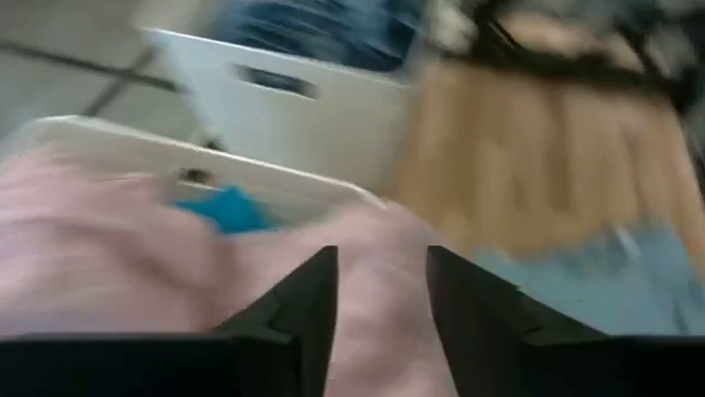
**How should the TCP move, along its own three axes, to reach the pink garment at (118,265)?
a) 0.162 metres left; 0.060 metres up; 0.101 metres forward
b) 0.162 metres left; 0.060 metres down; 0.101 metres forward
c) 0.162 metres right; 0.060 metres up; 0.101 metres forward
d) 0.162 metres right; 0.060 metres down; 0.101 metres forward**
b) 0.162 metres left; 0.060 metres down; 0.101 metres forward

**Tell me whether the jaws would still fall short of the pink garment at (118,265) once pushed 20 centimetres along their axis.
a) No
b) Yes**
a) No

